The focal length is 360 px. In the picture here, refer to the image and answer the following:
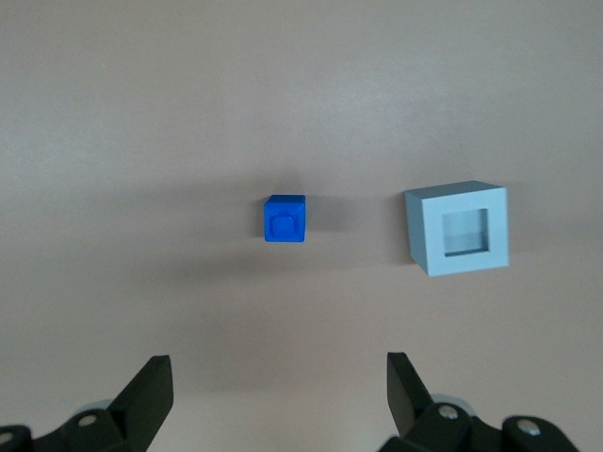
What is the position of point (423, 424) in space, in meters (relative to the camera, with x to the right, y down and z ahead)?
(0.030, 0.050, 0.092)

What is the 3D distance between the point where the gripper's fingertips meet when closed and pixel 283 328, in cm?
37.3

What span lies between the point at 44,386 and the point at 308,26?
63.3 centimetres

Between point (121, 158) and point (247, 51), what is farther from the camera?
point (121, 158)

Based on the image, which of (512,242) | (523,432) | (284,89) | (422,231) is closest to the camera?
(523,432)

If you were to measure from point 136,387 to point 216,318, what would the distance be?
41.2cm

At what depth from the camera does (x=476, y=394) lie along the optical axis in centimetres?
53.4

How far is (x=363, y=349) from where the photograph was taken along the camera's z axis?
521 millimetres

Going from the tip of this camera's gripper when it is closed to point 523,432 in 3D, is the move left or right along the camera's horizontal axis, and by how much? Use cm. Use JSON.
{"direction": "right", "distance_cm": 6.1}

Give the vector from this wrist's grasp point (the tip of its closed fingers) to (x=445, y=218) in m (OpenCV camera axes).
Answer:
(0.167, -0.062, 0.255)

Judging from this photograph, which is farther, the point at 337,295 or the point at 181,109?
the point at 337,295

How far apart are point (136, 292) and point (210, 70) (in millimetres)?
316

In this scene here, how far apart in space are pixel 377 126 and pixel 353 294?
0.226 m

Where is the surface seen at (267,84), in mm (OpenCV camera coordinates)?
(-47, -175, 443)

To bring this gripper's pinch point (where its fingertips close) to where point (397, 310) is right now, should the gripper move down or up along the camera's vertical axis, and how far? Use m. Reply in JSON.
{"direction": "down", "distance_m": 0.064}

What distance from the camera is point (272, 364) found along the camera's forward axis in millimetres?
529

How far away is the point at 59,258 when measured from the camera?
1.632 feet

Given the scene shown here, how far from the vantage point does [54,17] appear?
0.429 metres

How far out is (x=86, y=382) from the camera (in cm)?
54.0

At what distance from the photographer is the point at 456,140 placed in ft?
1.492

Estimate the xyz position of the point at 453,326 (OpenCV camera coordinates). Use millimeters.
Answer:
(209, 141, 511)

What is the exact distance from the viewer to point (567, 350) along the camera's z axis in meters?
0.517

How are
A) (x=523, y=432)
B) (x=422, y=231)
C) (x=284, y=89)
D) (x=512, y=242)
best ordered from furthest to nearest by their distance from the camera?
(x=512, y=242) > (x=284, y=89) > (x=422, y=231) > (x=523, y=432)

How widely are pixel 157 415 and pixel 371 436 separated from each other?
0.520 meters

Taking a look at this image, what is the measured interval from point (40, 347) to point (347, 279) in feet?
1.511

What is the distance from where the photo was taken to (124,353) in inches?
20.79
